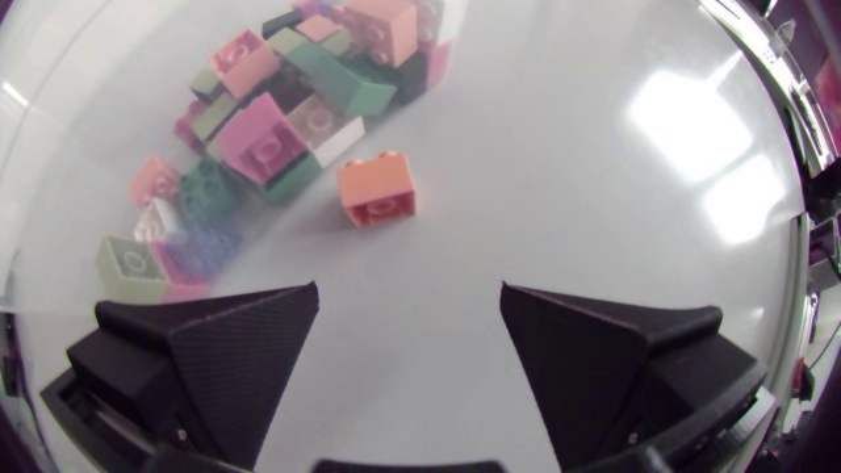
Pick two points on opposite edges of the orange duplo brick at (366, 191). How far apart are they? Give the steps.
Actual size: about 3.1 cm
Edges: (342, 197), (412, 180)
Size in the image = sqrt((412 - 342)^2 + (197 - 180)^2) = 72 px
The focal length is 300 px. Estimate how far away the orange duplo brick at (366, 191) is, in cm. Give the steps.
Depth = focal length * actual size / size in the image = 300 * 3.1 / 72 = 12.9 cm
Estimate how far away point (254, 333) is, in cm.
6.3
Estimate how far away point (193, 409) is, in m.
0.037
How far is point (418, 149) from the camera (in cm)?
16.6
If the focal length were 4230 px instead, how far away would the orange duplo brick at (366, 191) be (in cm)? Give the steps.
Depth = focal length * actual size / size in the image = 4230 * 3.1 / 72 = 182.1 cm
